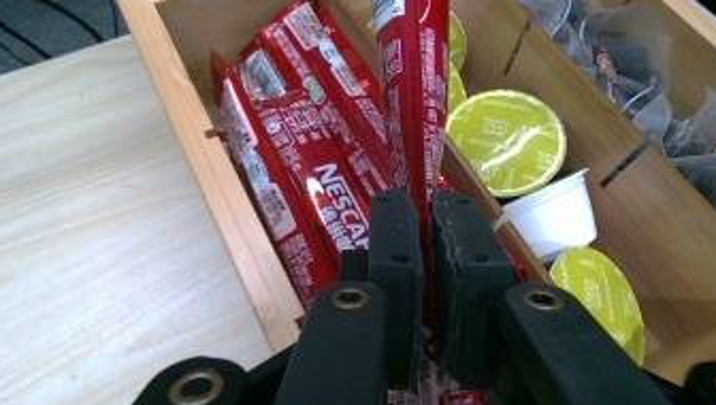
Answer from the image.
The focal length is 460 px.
Comparing the red stick located at (412,86) and the packed sticks located at (295,150), the more distant object is the packed sticks.
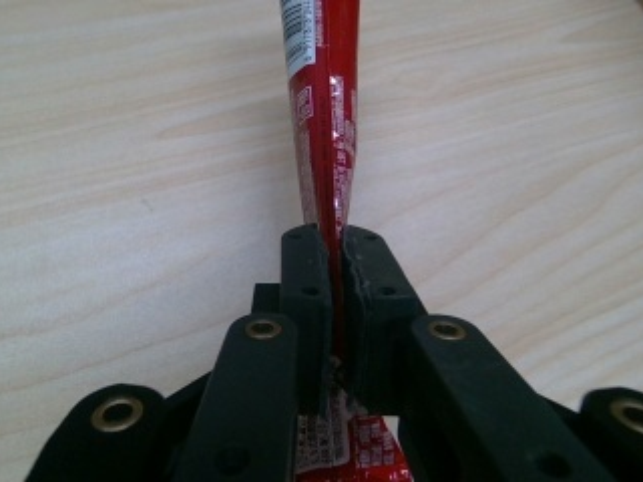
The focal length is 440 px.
Comparing the spot at pixel (203,203) and the long red sachet located at (322,129), the more distant object is the spot at pixel (203,203).
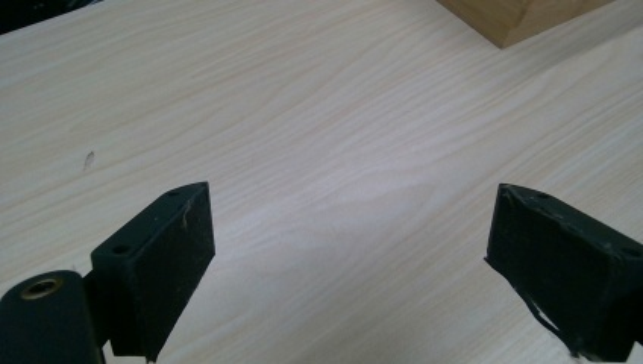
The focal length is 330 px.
Comparing the spot at pixel (420,231) and the spot at pixel (273,141), the more distant object is the spot at pixel (273,141).
